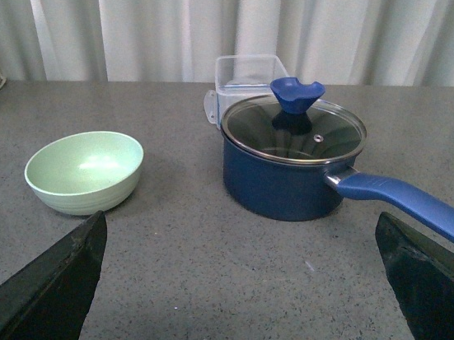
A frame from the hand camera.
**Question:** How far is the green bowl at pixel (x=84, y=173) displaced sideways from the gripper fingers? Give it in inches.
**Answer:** 6.8 inches to the left

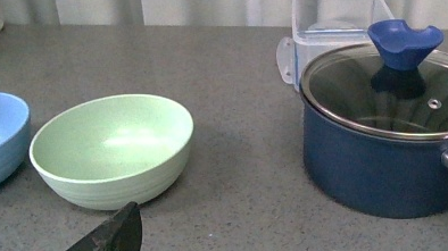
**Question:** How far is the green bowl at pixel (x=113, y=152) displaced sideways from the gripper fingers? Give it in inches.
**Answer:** 6.7 inches to the left

